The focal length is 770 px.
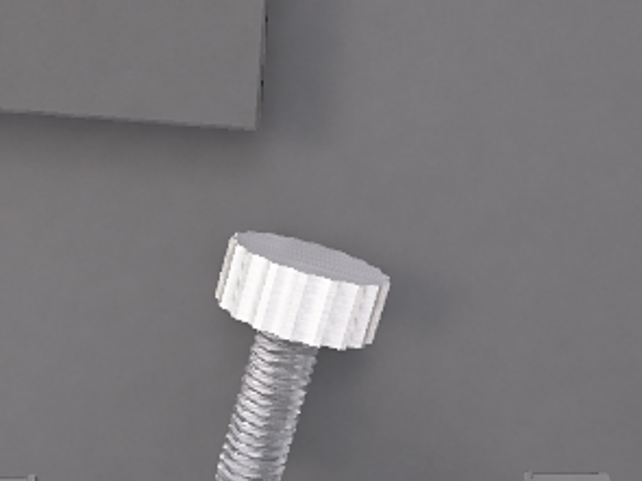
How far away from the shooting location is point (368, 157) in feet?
0.641

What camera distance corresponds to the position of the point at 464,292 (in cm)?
20.4

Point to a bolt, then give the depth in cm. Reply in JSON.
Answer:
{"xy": [277, 371], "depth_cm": 17.7}

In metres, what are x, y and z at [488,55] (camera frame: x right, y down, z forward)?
(0.042, -0.046, 0.192)

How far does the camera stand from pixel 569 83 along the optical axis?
0.195m

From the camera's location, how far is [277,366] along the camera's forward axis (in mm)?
178

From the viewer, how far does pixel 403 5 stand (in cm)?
18.9

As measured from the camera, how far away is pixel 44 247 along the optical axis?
19.5 centimetres

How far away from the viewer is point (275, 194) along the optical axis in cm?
19.6

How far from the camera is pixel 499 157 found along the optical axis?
197 millimetres
